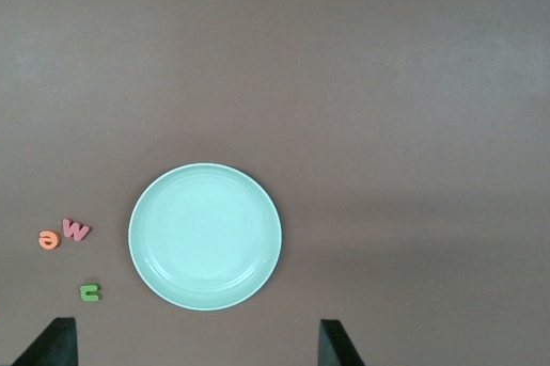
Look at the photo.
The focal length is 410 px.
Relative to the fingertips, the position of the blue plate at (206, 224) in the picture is higher.
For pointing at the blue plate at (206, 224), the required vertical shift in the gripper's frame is down.
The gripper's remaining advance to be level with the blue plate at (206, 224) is 391 mm.
